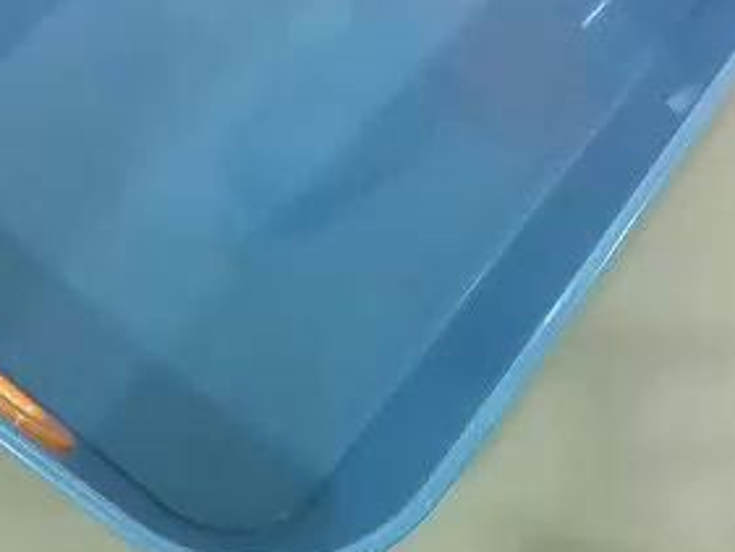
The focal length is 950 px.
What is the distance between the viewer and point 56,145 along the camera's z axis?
24.9cm

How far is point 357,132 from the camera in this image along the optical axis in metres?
0.268

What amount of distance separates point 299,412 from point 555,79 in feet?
0.427

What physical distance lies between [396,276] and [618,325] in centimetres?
7.4

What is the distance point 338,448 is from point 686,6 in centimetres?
19.0

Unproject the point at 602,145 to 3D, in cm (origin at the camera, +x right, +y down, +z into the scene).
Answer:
(6.6, -3.8, 26.2)

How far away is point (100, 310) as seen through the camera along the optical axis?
0.239 m

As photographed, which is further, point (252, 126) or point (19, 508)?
point (252, 126)

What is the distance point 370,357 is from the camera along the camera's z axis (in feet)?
0.817

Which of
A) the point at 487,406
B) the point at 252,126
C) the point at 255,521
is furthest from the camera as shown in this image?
the point at 252,126

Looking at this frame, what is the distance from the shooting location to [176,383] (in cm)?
23.8

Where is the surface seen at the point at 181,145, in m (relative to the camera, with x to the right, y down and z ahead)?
(-0.050, -0.037, 0.256)

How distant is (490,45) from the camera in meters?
0.286

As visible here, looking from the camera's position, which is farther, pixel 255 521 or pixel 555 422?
pixel 555 422

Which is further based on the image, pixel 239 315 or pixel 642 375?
pixel 642 375

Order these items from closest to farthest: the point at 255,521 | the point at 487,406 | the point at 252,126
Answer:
the point at 487,406 < the point at 255,521 < the point at 252,126

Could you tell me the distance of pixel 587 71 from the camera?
0.289 metres

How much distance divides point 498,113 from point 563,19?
0.044 meters

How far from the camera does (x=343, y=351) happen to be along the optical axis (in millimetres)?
248

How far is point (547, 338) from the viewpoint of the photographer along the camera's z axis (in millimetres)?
171

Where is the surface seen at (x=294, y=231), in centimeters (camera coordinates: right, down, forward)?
(-2.0, -1.2, 25.5)

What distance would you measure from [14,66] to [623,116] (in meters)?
0.177

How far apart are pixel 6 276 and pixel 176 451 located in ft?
0.212
